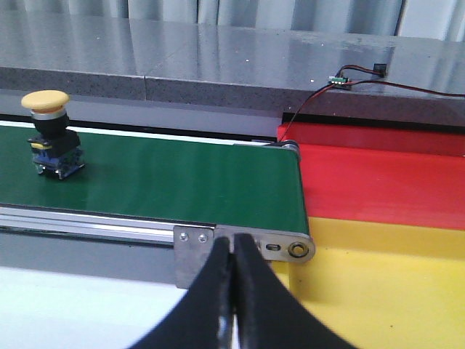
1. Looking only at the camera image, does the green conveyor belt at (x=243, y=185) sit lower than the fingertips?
No.
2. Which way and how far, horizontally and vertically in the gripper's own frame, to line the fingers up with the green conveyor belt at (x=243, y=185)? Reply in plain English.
The in-plane displacement from the gripper axis to the green conveyor belt at (x=243, y=185) amounts to 0.3 inches right and 2.6 inches down.
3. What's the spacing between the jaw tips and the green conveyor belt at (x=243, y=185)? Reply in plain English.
The Euclidean distance from the gripper fingertips to the green conveyor belt at (x=243, y=185) is 9.0 inches.
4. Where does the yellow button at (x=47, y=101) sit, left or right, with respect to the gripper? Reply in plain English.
In this image, the yellow button at (x=47, y=101) sits on the gripper's left.
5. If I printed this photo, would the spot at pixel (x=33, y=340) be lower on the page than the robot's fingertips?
Yes.
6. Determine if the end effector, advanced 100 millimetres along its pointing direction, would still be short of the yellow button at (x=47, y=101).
Yes
